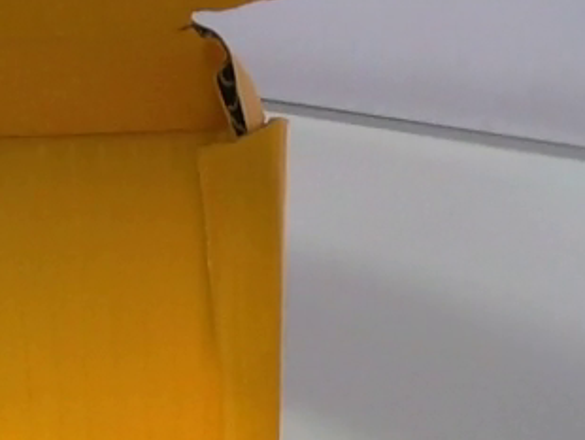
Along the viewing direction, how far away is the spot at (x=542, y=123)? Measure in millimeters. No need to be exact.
537 mm or so.
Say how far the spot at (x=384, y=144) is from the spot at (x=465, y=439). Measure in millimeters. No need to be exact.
They're about 282 mm apart.
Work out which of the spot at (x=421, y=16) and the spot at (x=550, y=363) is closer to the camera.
The spot at (x=550, y=363) sits closer.
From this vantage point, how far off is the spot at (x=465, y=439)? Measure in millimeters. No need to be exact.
Close to 357 mm.
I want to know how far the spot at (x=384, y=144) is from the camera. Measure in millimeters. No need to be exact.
Roughly 586 mm.
